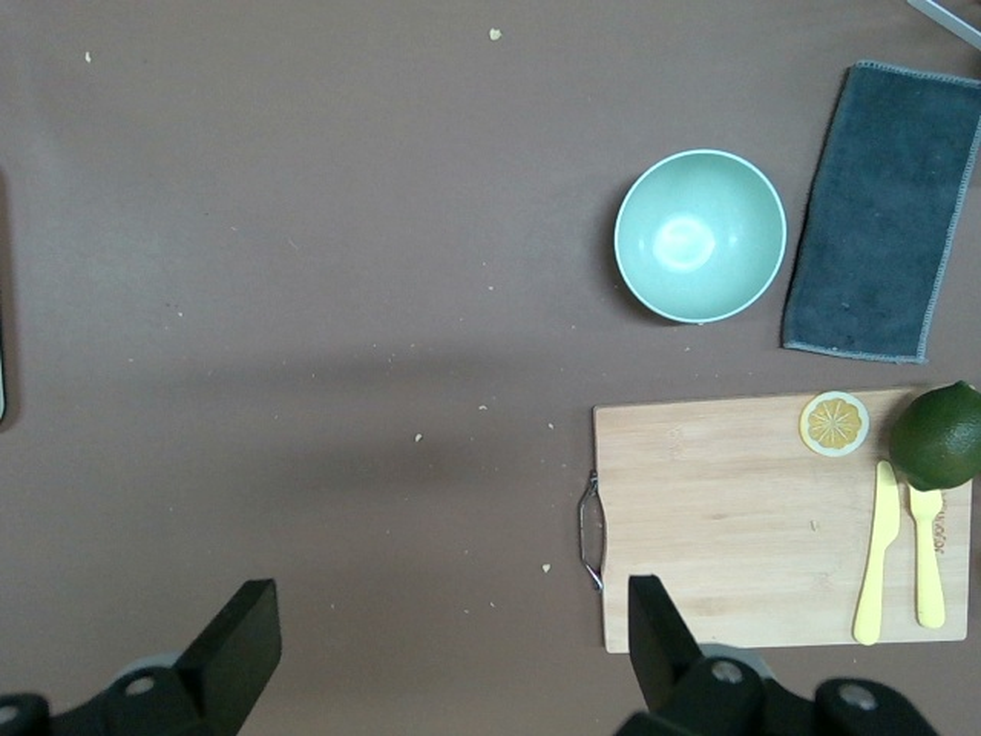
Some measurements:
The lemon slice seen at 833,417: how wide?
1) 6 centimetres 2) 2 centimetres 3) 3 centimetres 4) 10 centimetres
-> 1
